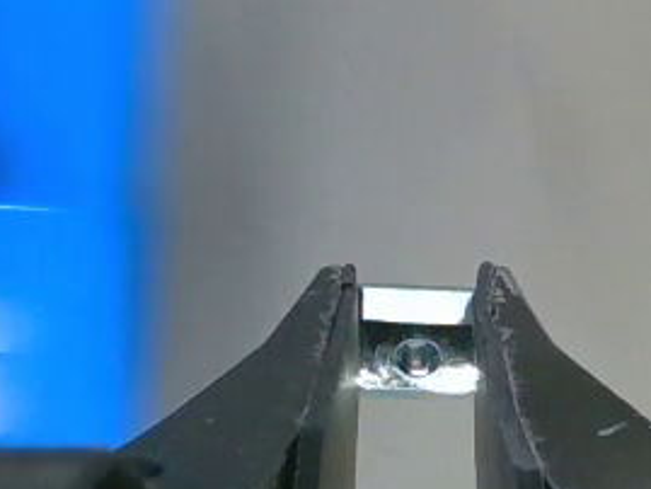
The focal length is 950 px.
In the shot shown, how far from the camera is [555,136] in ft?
0.867

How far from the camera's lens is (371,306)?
0.133 m

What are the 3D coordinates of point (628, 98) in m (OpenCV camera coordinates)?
(0.087, -0.042, 0.263)

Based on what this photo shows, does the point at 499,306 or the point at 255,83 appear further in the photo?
the point at 255,83

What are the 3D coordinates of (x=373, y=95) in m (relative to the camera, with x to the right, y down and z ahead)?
(0.014, -0.042, 0.264)

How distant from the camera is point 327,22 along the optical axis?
26.3 centimetres

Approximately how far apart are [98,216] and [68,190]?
0.011 metres

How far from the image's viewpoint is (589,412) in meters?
0.089

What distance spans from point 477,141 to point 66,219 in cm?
11.5

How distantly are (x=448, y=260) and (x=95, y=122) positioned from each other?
4.12 inches

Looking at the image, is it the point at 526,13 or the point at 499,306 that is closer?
the point at 499,306

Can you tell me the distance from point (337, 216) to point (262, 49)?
51 mm

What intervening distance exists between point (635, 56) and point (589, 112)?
21 mm

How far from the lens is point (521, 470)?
7.4 centimetres

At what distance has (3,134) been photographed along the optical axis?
10.33 inches

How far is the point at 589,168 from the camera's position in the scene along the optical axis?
10.43 inches

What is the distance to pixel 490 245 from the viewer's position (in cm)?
26.7

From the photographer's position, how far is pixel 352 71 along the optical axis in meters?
0.264

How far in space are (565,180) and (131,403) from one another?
13.5cm

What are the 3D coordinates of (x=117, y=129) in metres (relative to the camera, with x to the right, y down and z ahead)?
(-0.056, -0.032, 0.262)
